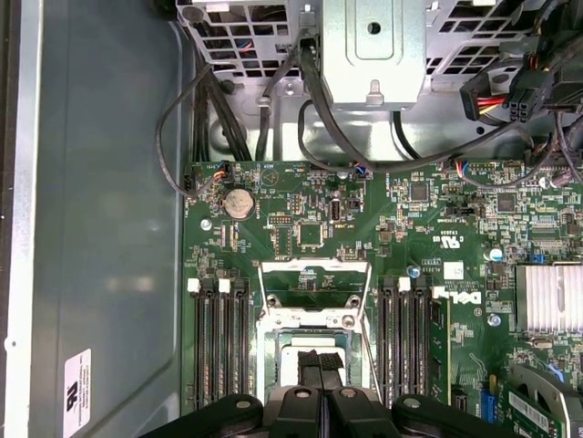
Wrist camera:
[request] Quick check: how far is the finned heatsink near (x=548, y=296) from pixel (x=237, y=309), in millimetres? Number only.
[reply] 202
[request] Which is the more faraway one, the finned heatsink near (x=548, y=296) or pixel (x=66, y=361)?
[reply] finned heatsink near (x=548, y=296)
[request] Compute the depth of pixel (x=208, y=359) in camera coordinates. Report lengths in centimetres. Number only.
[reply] 24.5
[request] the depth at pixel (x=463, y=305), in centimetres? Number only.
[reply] 24.0
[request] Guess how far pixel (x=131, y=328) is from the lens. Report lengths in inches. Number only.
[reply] 7.3
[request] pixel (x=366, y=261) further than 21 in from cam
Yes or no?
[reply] No.
